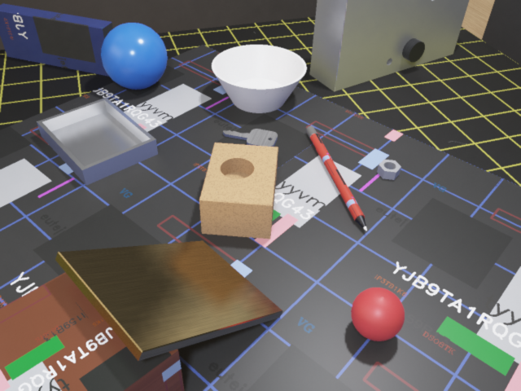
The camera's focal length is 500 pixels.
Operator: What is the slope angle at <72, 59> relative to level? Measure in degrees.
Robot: 90°
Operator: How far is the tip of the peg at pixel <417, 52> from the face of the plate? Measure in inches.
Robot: 0.4 in
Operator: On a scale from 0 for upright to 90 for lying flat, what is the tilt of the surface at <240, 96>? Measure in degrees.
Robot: 28°
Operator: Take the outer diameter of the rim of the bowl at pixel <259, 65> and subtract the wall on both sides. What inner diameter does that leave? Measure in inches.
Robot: 3.4 in
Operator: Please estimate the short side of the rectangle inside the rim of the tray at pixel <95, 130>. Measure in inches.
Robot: 2.4 in
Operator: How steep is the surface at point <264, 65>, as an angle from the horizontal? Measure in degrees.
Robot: 63°
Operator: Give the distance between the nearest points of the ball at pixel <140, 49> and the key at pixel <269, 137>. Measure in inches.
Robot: 3.8 in
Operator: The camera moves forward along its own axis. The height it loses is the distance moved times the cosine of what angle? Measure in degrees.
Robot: 49°
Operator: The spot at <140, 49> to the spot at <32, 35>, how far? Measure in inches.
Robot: 5.9 in
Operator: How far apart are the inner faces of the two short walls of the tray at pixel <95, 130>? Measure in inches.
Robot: 3.2 in
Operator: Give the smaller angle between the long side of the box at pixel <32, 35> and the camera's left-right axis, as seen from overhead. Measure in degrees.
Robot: 18°
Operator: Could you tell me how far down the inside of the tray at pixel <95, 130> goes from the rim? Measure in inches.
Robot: 0.5 in
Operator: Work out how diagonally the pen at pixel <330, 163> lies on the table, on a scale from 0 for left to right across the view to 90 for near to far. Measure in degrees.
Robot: 76°
